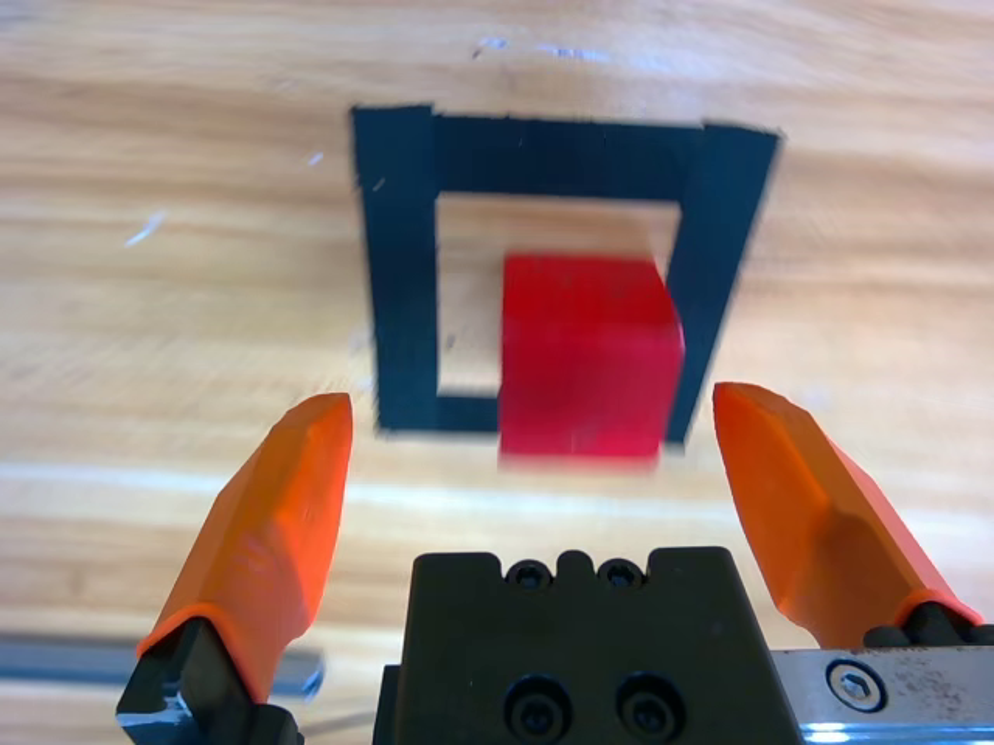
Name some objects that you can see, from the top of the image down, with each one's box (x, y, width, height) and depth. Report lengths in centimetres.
black tape square: [353, 106, 427, 338]; 15.0 cm
red cube: [500, 255, 185, 204]; 13.2 cm
gray metal rod: [0, 635, 325, 63]; 28.1 cm

